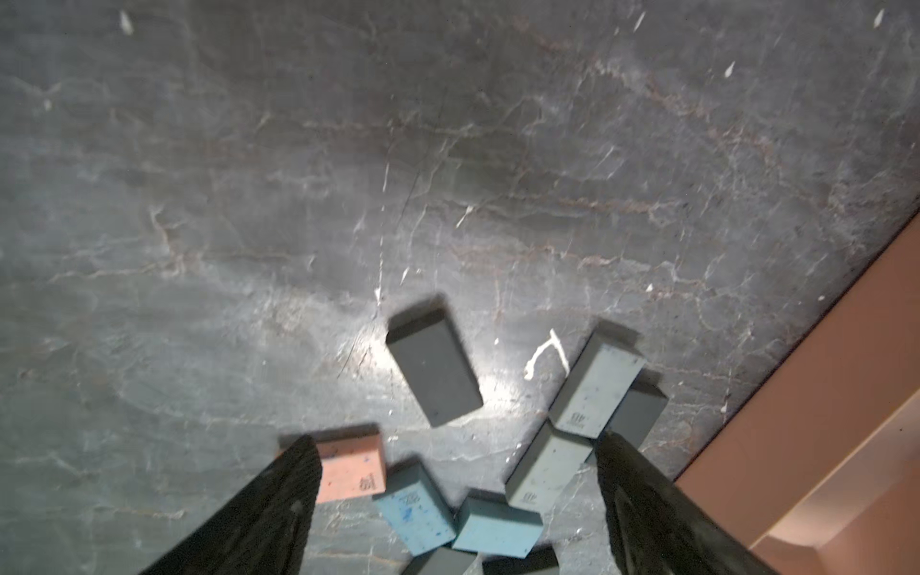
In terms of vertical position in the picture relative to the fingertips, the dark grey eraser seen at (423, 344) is further up.
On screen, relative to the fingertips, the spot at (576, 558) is lower.
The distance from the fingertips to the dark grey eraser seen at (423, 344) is 1.6 in.
